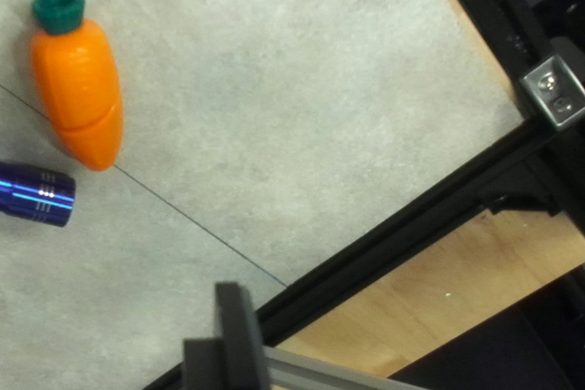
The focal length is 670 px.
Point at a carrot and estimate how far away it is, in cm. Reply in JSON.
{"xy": [74, 67], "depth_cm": 26.5}
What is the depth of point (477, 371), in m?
0.60
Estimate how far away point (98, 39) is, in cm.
26.9
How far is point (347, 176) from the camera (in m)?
0.37
